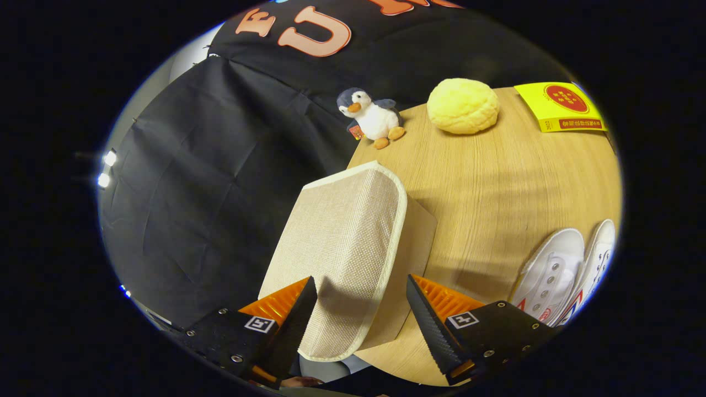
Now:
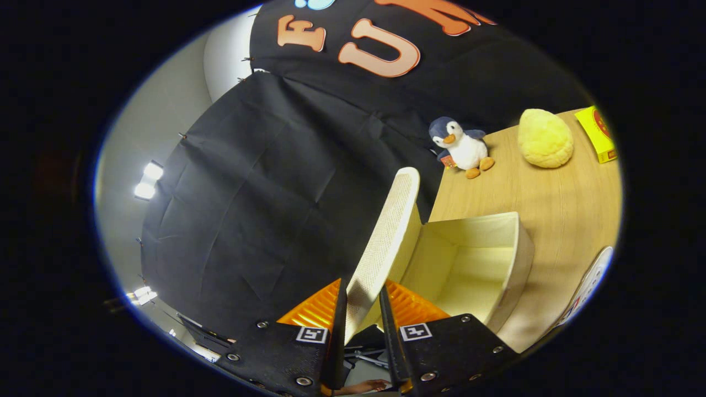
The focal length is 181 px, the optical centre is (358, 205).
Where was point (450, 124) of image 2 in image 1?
[356, 94]
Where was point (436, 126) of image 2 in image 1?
[342, 96]
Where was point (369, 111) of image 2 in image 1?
[297, 89]
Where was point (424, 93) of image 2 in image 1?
[351, 70]
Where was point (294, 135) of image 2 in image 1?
[223, 113]
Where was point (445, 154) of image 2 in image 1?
[354, 124]
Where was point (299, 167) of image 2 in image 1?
[222, 143]
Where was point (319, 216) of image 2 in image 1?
[236, 192]
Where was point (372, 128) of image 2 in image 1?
[298, 105]
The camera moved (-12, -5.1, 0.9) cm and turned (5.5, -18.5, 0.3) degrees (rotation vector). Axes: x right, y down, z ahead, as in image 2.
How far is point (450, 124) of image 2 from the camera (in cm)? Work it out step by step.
Same point in image 1: (356, 94)
Lens distortion: too large to triangulate
Depth by eye ≈ 40.5 cm
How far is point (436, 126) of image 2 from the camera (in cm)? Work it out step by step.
Same point in image 1: (342, 96)
Lens distortion: too large to triangulate
Depth by eye ≈ 42.9 cm
